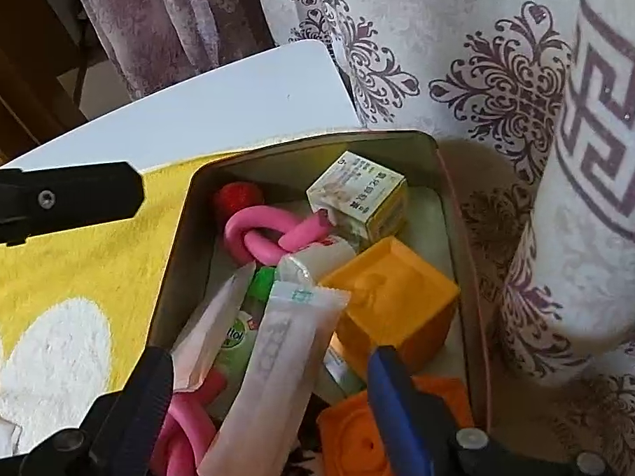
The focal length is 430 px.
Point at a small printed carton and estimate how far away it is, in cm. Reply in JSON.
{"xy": [356, 192], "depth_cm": 26.4}
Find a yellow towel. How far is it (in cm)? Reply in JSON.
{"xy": [54, 258], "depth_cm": 39.8}
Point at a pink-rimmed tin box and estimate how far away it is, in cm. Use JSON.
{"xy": [173, 258], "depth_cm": 26.6}
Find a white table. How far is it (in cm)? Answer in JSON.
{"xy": [208, 104], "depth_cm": 47.3}
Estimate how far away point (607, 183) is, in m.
0.078
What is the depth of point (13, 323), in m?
0.365
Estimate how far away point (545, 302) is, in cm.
13.1
